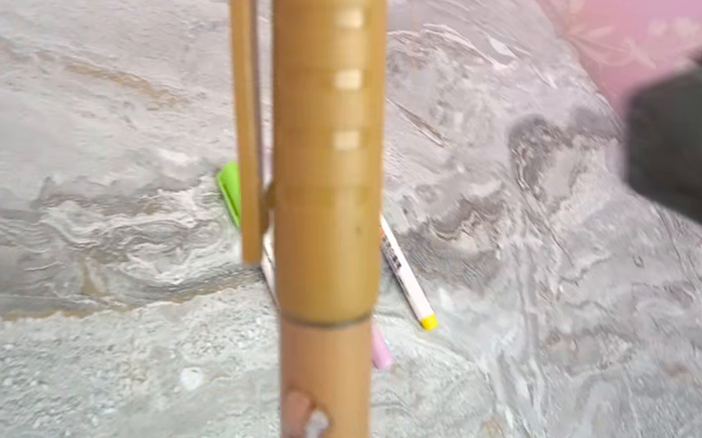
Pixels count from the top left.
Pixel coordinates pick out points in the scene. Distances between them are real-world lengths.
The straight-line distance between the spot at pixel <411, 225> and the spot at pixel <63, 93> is 0.232 m.
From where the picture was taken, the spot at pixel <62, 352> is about 0.243 m away.
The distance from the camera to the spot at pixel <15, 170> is 0.263 m.
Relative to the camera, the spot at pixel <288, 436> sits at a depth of 0.071 m.
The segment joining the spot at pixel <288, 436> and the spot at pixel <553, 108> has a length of 0.562 m.
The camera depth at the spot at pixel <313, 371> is 0.068 m.
